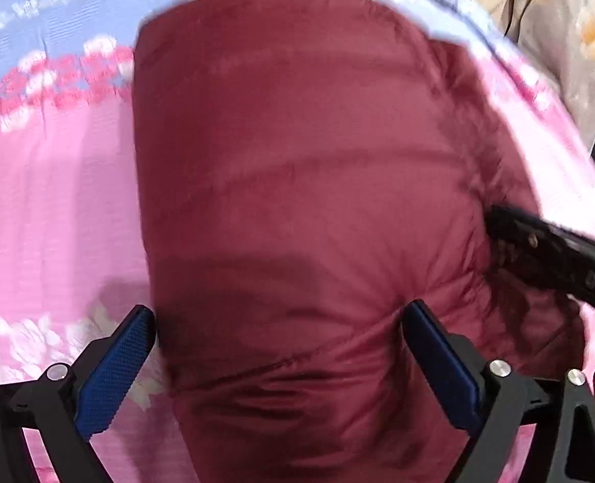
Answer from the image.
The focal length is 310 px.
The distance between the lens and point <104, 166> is 7.5 inches.
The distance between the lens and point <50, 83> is 8.5 inches.
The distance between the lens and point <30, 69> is 8.7 inches.
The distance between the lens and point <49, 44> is 9.7 inches.
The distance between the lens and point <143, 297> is 6.2 inches.
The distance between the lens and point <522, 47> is 18.1 inches.
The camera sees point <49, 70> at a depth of 8.8 inches.
